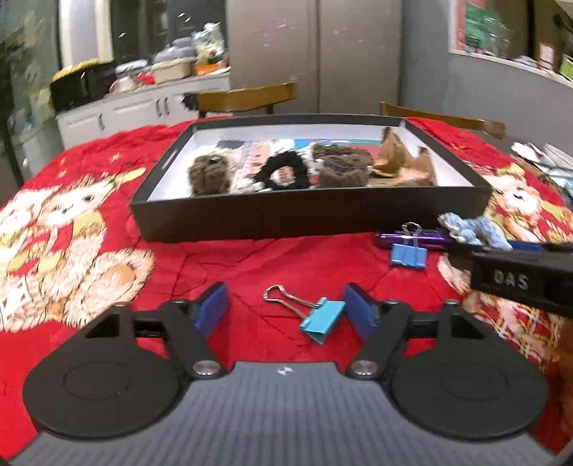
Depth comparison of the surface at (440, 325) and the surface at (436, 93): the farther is the surface at (436, 93).
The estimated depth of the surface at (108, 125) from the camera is 1462 mm.
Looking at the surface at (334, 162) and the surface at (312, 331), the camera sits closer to the surface at (312, 331).
